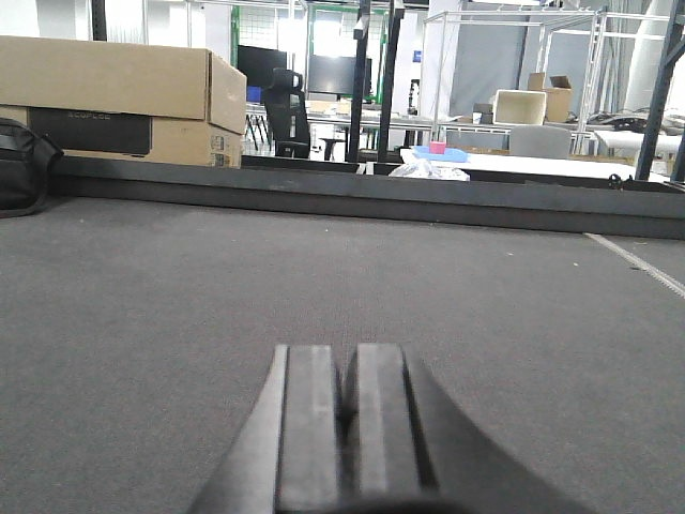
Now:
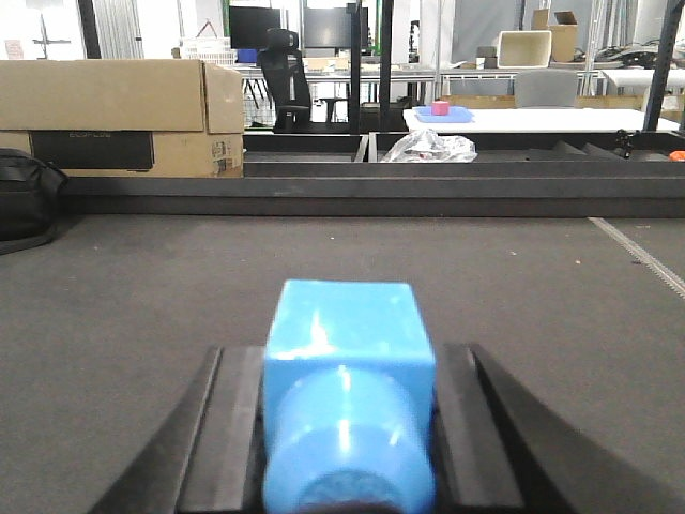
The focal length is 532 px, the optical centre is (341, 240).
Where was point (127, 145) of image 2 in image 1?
[126, 128]
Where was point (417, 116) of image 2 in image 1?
[415, 153]
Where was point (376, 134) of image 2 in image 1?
[373, 163]
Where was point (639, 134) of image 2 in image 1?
[632, 181]
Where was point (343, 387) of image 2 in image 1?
out of view
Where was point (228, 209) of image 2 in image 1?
[222, 200]
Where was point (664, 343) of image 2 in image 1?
[666, 331]
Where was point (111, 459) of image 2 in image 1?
[74, 386]
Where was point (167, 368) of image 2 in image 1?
[144, 318]
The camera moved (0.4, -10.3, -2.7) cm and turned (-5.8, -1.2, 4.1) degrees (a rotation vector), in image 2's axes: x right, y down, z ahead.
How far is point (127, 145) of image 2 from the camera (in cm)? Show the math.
Match in image 1: (126, 128)
Lens distortion: small
Without the rotation = (126, 128) rotated by (5.8, 1.2, -4.1) degrees = (124, 87)
Parallax in y = 87 − 145 = -58 px
Pixels from centre = 87 − 240 = -153 px
Depth = (focal length × move down − pixels from centre × move ahead) / parallax = (532 × (-10.3) − (-153) × (-2.7)) / (-58) = (-5479.6 − 413.1) / (-58) = -5892.7 / (-58) = 101.6 cm
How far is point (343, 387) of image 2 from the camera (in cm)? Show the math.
Match in image 1: out of view, so can't triangulate
Depth by eye ≈ 8.5 cm
